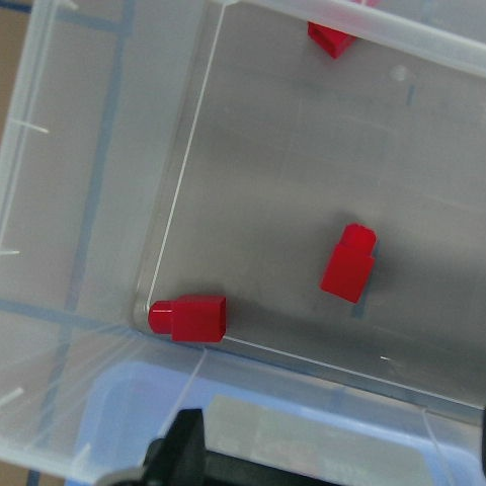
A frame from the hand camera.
How far is the red block near (192, 318) laterally from where the fingertips are? Answer in a sentence.
=> I need to move sideways to line up with the red block near (192, 318), and the move is 10.1 centimetres left.
How much further along its pointing direction must the tool tip go to reach the level of the red block near (192, 318)? Answer in a sentence.
=> Looking down the gripper's axis, the fingertips are behind the red block near (192, 318) by 19.3 centimetres.
